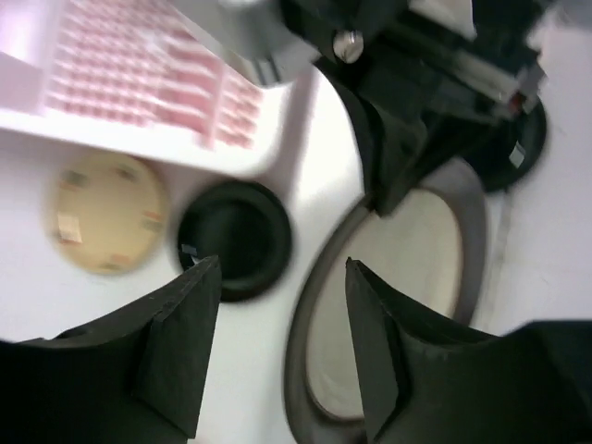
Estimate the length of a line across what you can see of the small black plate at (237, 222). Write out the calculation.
True span ≈ 13.9 cm
Edge pixels: (192, 202), (281, 274)
Span in the image = sqrt((281 - 192)^2 + (274 - 202)^2) = 114 px
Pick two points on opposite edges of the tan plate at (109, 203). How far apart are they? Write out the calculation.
True span ≈ 14.7 cm
Edge pixels: (54, 195), (162, 231)
Span in the image = sqrt((162 - 54)^2 + (231 - 195)^2) = 114 px
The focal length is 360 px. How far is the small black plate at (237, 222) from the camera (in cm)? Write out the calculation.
Distance = focal length * true span / span in the image = 360 * 13.9 / 114 = 43.9 cm
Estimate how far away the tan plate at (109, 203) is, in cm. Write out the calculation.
Distance = focal length * true span / span in the image = 360 * 14.7 / 114 = 46.4 cm
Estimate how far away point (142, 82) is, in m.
0.452
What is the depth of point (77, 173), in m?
0.455
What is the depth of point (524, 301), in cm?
42.0
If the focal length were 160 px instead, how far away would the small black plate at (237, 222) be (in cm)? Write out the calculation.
Distance = focal length * true span / span in the image = 160 * 13.9 / 114 = 19.5 cm
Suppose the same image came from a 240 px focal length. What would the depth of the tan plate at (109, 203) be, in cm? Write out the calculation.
Distance = focal length * true span / span in the image = 240 * 14.7 / 114 = 30.9 cm
